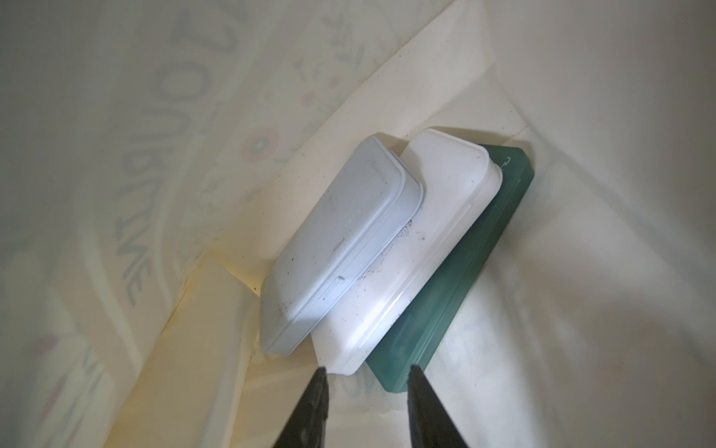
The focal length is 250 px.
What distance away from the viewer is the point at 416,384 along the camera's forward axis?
0.08 metres

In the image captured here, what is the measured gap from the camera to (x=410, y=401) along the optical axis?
0.09 metres

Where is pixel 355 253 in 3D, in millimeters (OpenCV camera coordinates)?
(-4, 17, 204)

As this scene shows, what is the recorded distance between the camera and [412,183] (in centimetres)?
18.8

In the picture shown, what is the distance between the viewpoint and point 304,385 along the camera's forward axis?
24.3 cm

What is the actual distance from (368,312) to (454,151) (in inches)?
5.40

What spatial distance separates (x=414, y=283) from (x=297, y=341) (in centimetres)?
12.9

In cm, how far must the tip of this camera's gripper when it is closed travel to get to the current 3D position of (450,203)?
13.0

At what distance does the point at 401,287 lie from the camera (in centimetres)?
19.8

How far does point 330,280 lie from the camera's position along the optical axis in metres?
0.21

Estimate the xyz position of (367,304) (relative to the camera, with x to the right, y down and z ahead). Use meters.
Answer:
(0.005, 0.057, 0.209)

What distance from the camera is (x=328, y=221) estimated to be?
0.23m

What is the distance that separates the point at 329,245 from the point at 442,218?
0.316 feet

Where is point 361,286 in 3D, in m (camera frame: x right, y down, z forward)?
(0.001, 0.044, 0.216)

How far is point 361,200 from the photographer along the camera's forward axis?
8.17 inches

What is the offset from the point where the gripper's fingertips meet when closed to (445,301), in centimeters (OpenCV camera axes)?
(7.0, 0.4, 11.5)

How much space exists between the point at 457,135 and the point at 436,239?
11.7 centimetres

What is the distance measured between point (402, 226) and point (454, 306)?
0.265ft

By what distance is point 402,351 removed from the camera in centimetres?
21.9

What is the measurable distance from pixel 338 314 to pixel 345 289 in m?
0.02
